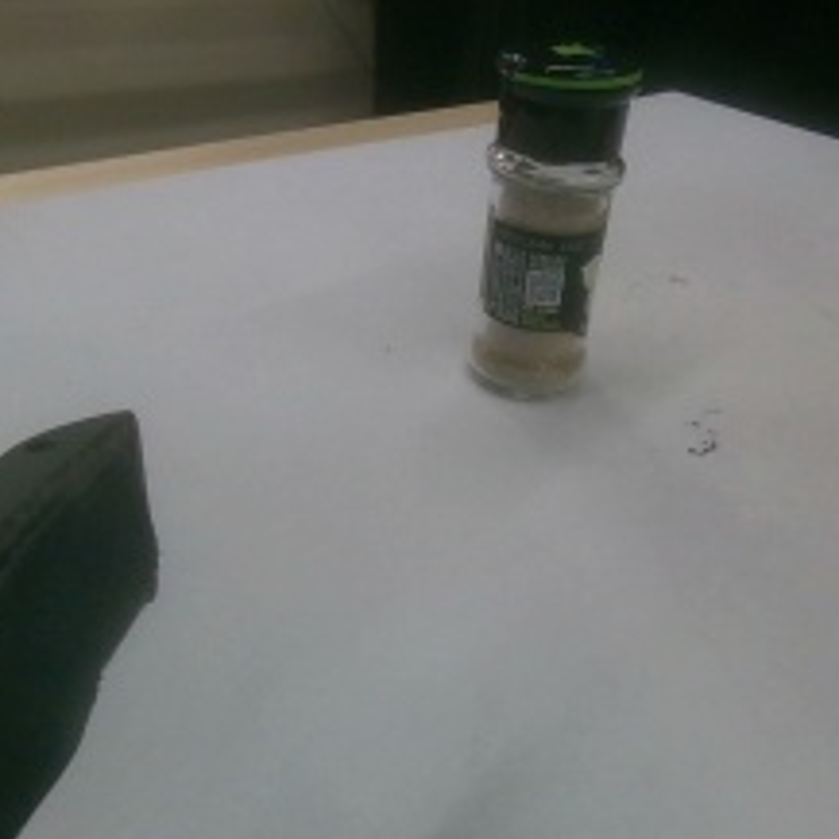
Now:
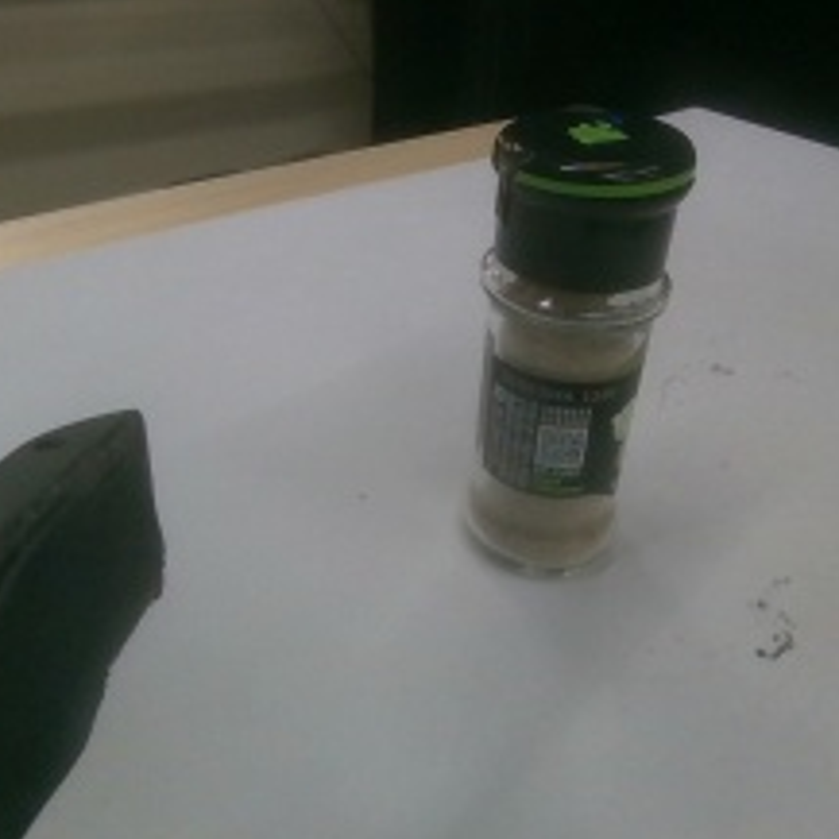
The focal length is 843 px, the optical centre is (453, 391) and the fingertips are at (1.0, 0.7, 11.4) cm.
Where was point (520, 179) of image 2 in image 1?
[516, 78]
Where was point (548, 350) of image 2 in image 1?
[535, 210]
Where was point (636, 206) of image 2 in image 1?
[599, 98]
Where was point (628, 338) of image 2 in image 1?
[596, 201]
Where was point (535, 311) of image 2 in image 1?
[526, 179]
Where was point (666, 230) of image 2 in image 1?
[622, 119]
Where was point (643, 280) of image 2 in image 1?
[605, 157]
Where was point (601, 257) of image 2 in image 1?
[574, 137]
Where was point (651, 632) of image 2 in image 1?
[610, 436]
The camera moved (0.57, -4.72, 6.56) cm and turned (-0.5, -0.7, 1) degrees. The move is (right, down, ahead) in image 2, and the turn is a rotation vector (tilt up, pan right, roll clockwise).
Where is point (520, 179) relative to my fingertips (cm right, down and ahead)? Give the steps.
In image 1: (516, 78)
Lens distortion: small
Without the rotation = (516, 78) rotated by (0.5, 0.7, -1) degrees = (521, 68)
Shift in y = 68 - 179 = -111 px
Pixels from centre = 68 - 391 = -323 px
Depth = (focal length * move down - pixels from centre * move ahead) / shift = (843 * (-4.72) - (-323) * 6.56) / (-111) = (-3978.96 - (-2118.88)) / (-111) = -1860.08 / (-111) = 16.8 cm
Right of the camera = (x - centre x) * depth / focal length = (520 - 453) * 16.8 / 843 = 1.3 cm
Down from the camera = (y - centre y) * depth / focal length = (179 - 391) * 16.8 / 843 = -4.2 cm
Offset = (right, down, depth) - fingertips = (1.3, -4.2, 16.8) - (1.0, 0.7, 11.4) = (0.3, -4.9, 5.4) cm
If I closed now, would that point be between the fingertips? no
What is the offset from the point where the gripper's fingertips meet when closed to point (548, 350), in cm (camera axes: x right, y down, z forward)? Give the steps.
In image 1: (535, 210)
Lens distortion: small
Without the rotation = (535, 210) rotated by (0.5, 0.7, -1) degrees = (542, 201)
Shift in y = 201 - 350 = -149 px
Pixels from centre = 201 - 391 = -190 px
Depth = (focal length * move down - pixels from centre * move ahead) / shift = (843 * (-4.72) - (-190) * 6.56) / (-149) = (-3978.96 - (-1246.4)) / (-149) = -2732.56 / (-149) = 18.3 cm
Right of the camera = (x - centre x) * depth / focal length = (548 - 453) * 18.3 / 843 = 2.1 cm
Down from the camera = (y - centre y) * depth / focal length = (350 - 391) * 18.3 / 843 = -0.9 cm
Offset = (right, down, depth) - fingertips = (2.1, -0.9, 18.3) - (1.0, 0.7, 11.4) = (1.1, -1.6, 6.9) cm
If I closed now, would that point be between the fingertips? no
